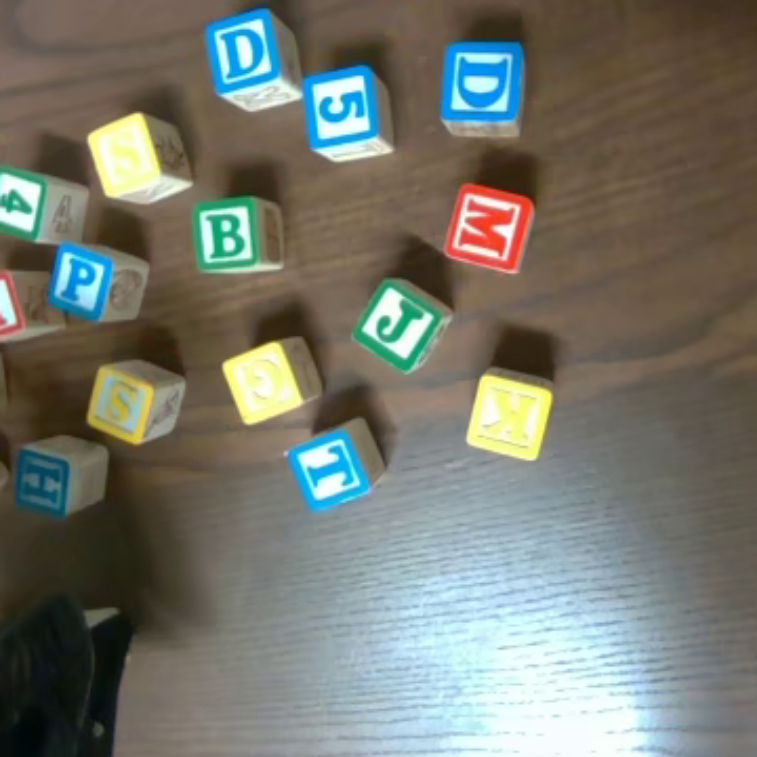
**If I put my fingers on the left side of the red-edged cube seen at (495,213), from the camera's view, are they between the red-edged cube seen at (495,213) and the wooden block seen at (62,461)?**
yes

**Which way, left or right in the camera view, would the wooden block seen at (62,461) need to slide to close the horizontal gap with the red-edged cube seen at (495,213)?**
right

